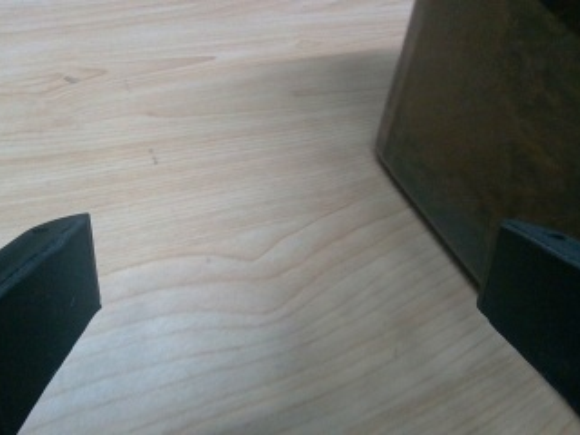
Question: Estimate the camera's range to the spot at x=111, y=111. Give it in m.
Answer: Close to 0.216 m.

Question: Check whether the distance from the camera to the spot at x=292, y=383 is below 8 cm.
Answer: No

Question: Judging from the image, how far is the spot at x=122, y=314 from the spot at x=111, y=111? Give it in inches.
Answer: Straight line: 5.0 in.

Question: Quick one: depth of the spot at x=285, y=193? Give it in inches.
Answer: 7.7 in from the camera.

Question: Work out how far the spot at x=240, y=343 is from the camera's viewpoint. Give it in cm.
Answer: Roughly 14.5 cm.

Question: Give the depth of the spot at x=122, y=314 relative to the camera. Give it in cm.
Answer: Around 14.4 cm.

